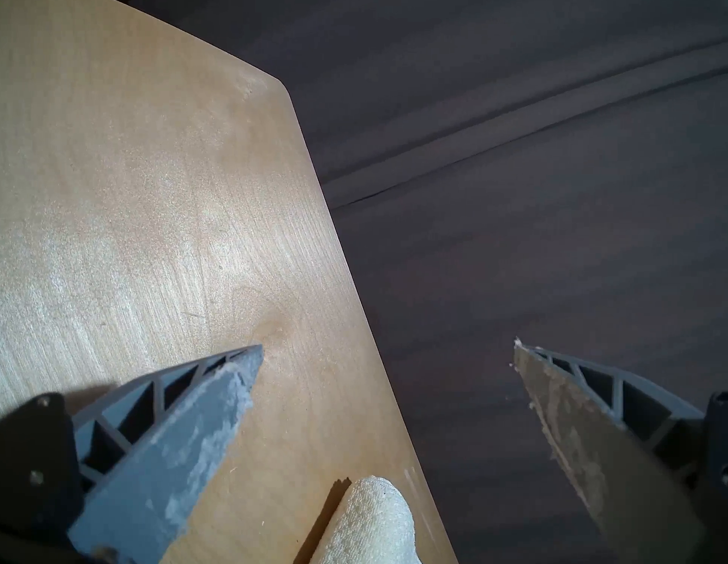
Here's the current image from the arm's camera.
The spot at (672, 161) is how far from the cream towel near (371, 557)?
977 millimetres.

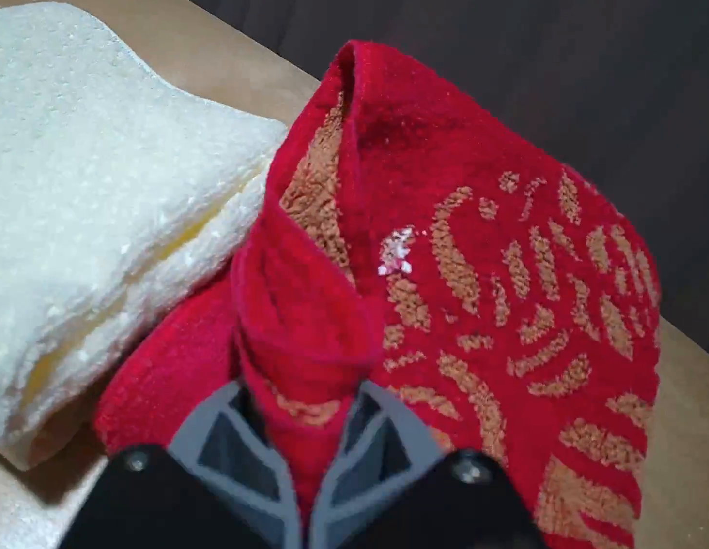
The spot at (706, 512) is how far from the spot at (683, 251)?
688 millimetres.

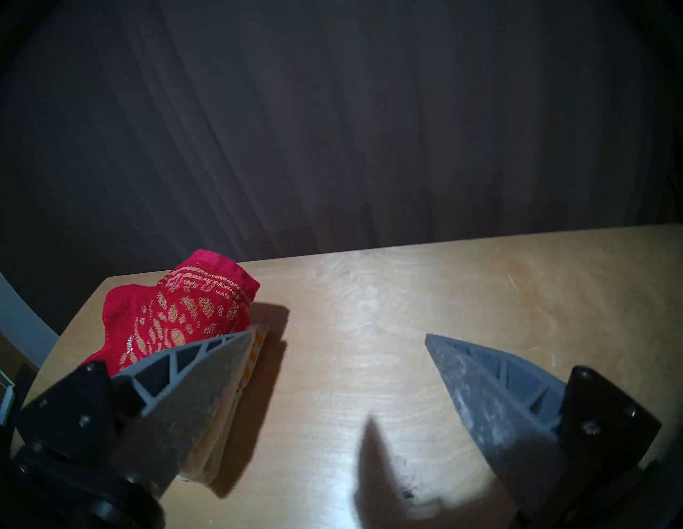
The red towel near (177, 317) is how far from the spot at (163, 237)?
1240 millimetres.

